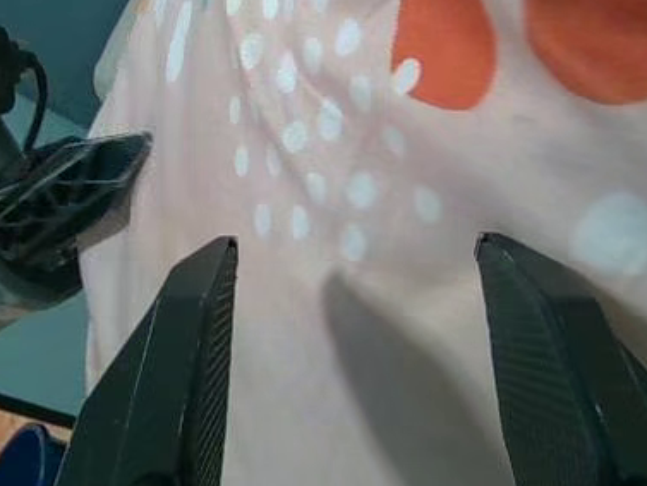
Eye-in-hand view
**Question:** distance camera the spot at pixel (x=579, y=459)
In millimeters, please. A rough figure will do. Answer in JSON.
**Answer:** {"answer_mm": 77}

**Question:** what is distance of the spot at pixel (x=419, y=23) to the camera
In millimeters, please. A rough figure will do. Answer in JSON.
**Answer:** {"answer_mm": 127}

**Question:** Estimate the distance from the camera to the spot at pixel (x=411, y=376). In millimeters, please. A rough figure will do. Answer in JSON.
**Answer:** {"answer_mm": 124}

